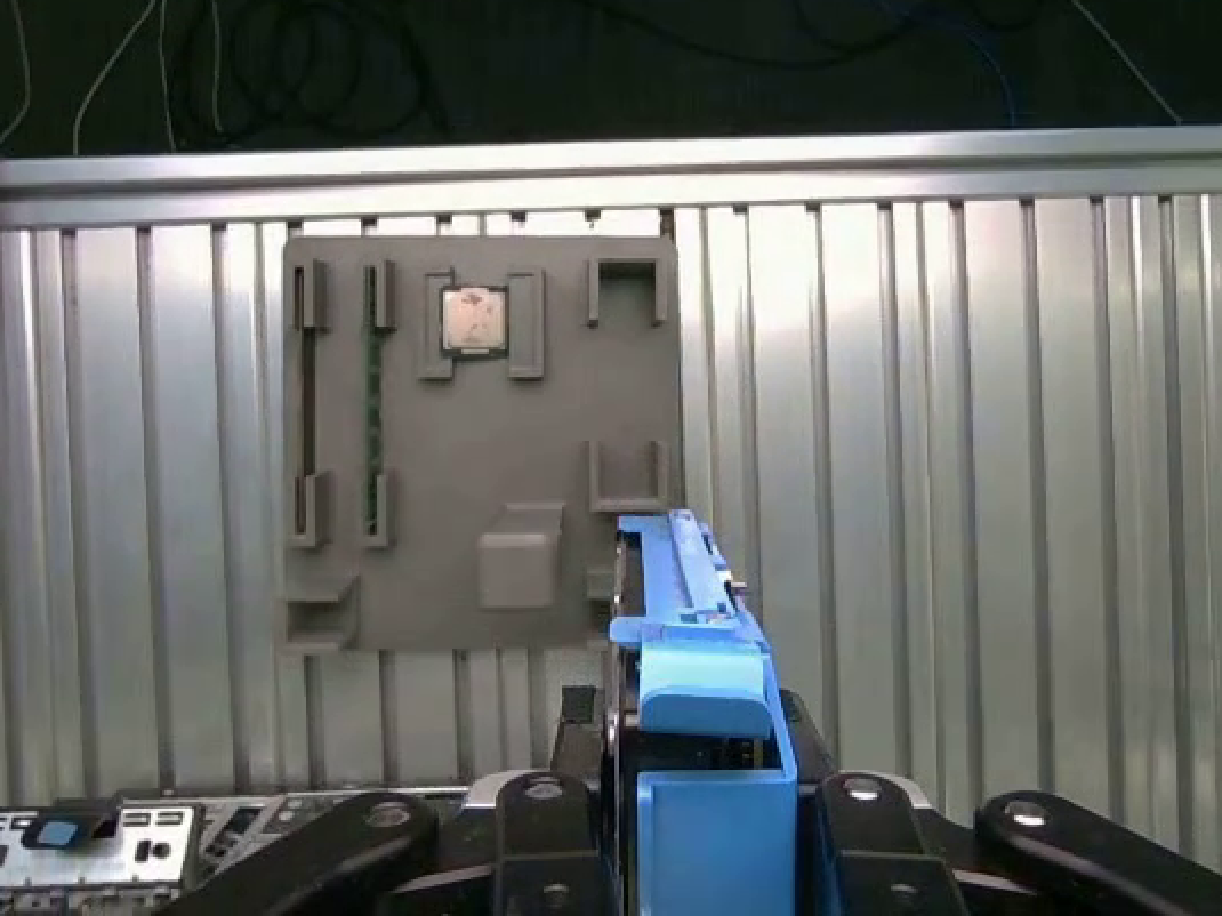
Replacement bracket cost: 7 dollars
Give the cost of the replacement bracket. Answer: 7 dollars
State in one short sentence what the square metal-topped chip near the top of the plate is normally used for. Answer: It looks like a computer processor, which carries out a computer's calculations.
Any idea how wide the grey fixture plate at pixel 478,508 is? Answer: 20.3cm
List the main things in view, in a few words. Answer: Grey plate, square chip, green board, blue holder, black gripper, ribbed metal surface, cables
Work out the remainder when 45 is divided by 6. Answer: 3
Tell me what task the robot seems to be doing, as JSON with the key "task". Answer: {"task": "moving a part in a blue holder over a grey fixture plate that holds computer components"}
